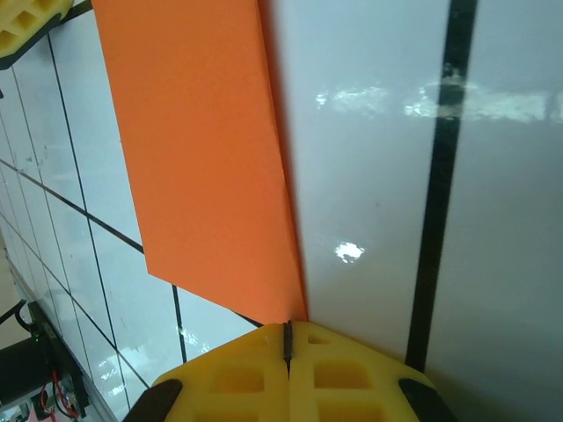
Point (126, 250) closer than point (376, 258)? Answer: No
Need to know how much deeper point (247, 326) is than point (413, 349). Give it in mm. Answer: Along the optical axis, point (247, 326) lies beyond point (413, 349) by 43 millimetres.
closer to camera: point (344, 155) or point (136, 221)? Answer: Measured from the camera, the closer of point (344, 155) and point (136, 221) is point (344, 155).
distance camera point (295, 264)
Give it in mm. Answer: The depth of point (295, 264) is 88 millimetres.
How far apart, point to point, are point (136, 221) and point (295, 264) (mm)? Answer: As the crow flies, point (136, 221) to point (295, 264) is 96 millimetres.
